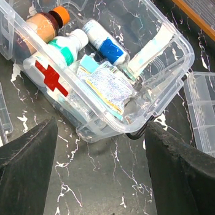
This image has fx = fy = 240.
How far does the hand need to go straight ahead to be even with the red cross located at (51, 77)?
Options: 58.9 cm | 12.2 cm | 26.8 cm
12.2 cm
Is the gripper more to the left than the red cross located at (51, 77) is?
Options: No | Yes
No
